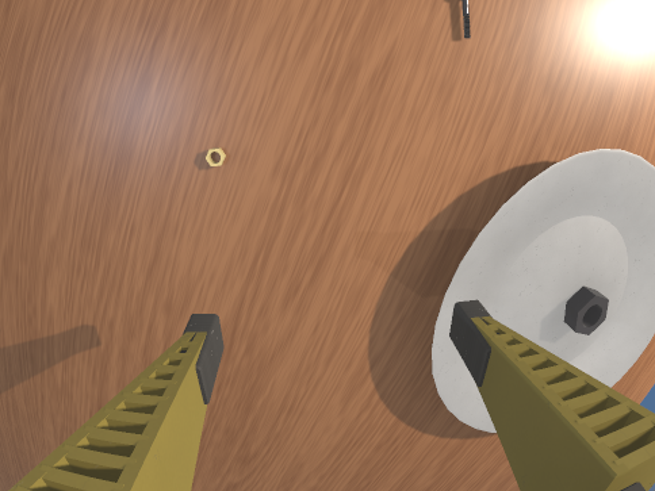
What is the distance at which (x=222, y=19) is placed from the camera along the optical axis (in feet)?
0.598

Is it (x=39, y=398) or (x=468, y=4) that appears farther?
(x=39, y=398)

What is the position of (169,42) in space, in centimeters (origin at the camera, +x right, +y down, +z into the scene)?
(-8.8, -11.2, 18.4)

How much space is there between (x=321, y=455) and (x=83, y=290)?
0.233 m

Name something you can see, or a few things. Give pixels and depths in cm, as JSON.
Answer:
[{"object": "nut", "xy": [222, 157], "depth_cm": 20.6}, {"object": "bolt", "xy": [466, 12], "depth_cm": 18.3}, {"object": "plate", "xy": [562, 252], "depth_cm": 24.5}]

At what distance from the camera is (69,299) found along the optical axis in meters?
0.239

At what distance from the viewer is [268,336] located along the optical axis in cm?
25.6

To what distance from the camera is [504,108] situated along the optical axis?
210 millimetres

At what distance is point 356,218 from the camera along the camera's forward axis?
9.03 inches

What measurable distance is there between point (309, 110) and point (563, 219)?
0.185 metres

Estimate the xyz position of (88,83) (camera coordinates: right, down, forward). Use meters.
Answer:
(-0.143, -0.094, 0.188)

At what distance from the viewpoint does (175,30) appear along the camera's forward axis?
18.2cm

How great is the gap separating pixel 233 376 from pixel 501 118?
0.250 metres

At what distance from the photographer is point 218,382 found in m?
0.269

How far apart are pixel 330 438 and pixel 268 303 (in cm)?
14.0

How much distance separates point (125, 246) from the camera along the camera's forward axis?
22.7cm
